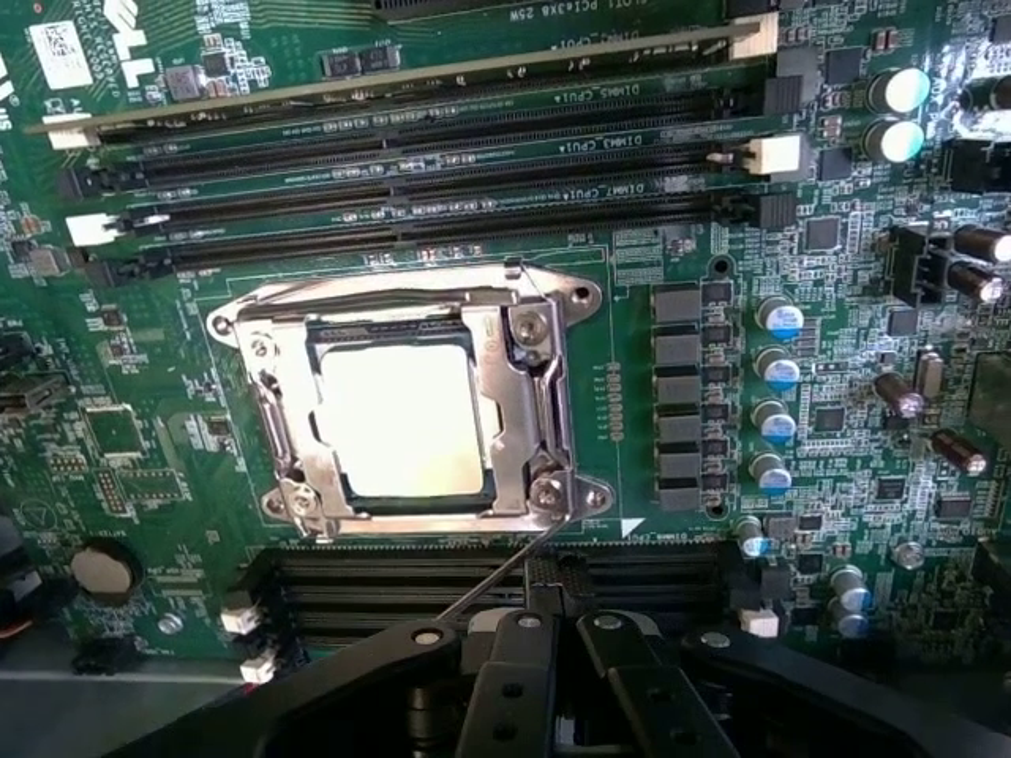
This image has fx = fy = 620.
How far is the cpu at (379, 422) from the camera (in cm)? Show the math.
Physical size ≈ 4.4 cm
Edges: (318, 426), (479, 417)
Size in pixels = √((479 − 318)² + (426 − 417)²) = 161 px
Distance from the camera = focal length × physical size / size in pixels = 620 × 4.4 / 161 = 16.9 cm
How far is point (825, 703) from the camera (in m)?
0.082
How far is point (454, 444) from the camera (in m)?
0.162
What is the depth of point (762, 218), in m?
0.120
